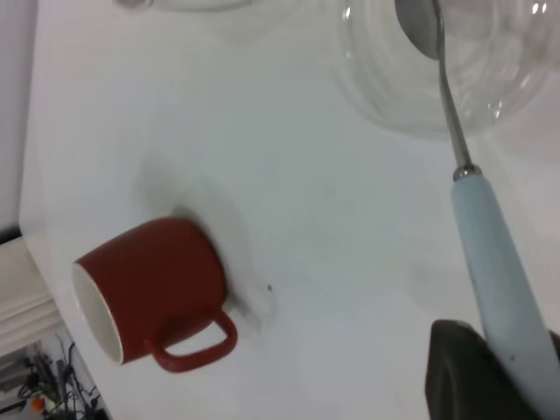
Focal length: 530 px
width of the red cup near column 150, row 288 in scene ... 0.110 m
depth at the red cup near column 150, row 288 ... 0.358 m
